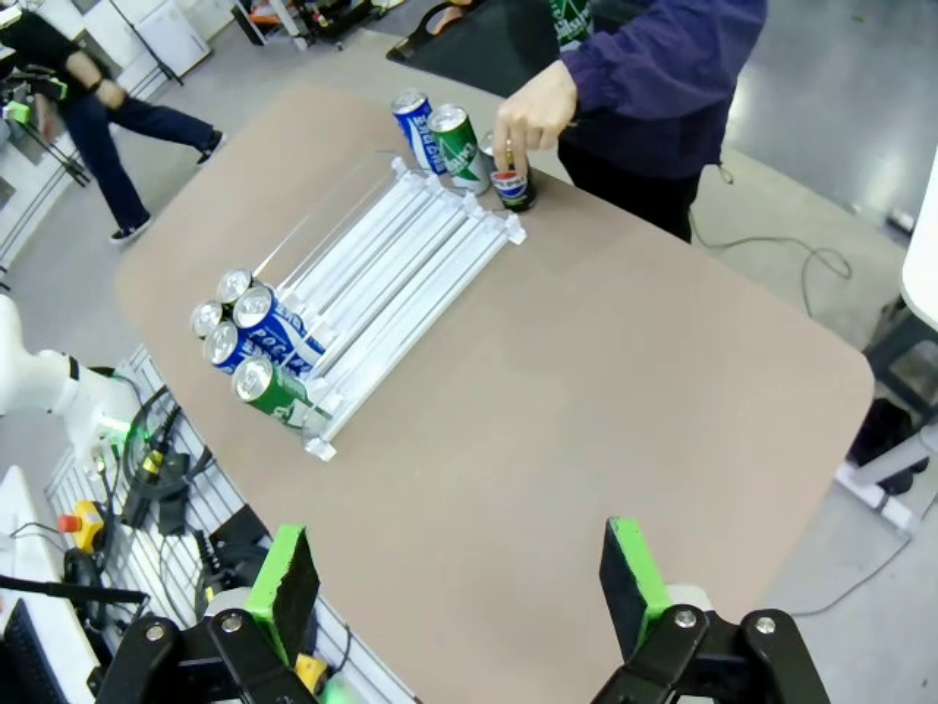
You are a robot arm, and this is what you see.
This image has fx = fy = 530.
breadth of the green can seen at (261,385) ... 0.050 meters
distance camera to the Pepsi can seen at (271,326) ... 0.573 meters
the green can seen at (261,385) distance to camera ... 0.518 meters
